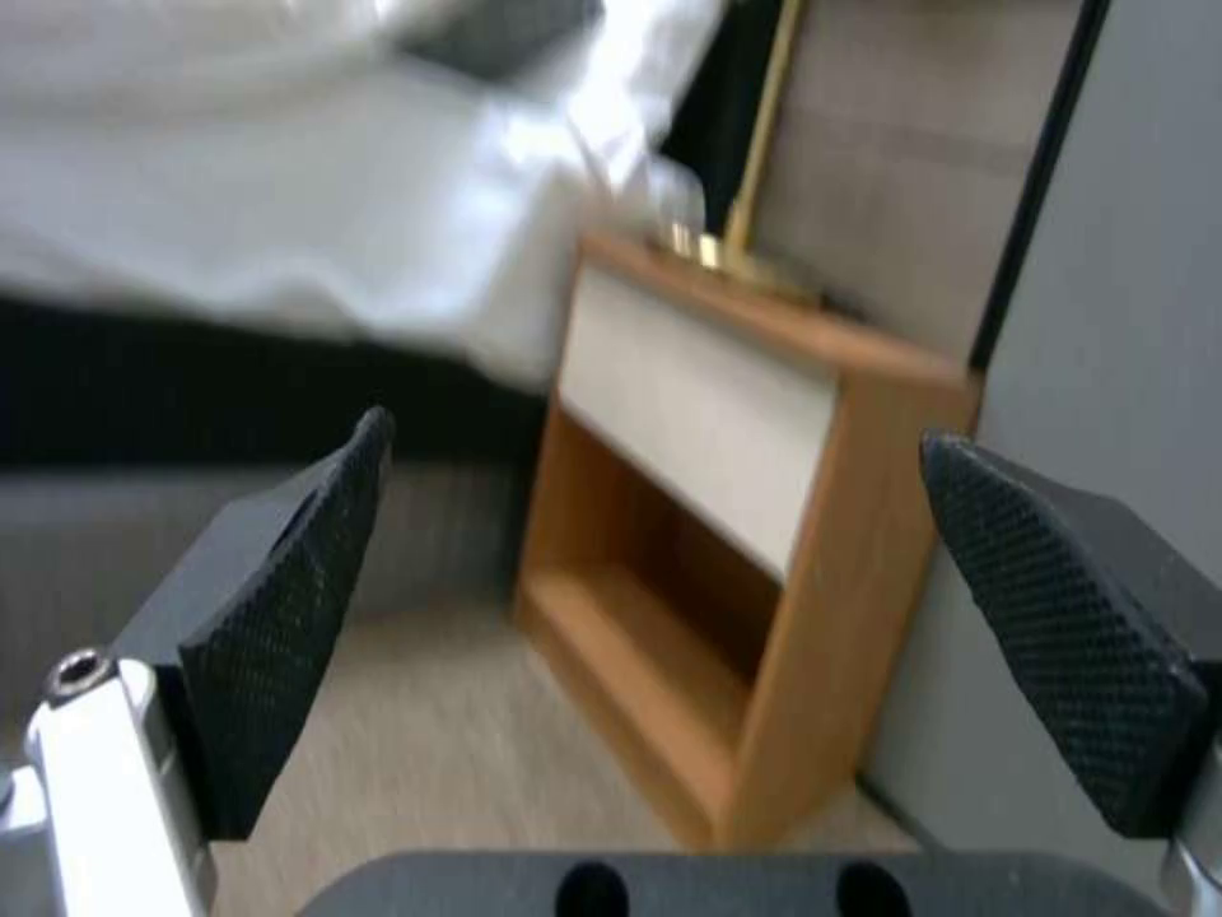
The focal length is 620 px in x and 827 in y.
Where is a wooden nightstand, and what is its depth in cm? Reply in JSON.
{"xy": [672, 568], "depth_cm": 96.7}
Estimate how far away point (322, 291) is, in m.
0.588
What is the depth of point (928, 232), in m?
0.710
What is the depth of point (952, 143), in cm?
68.8
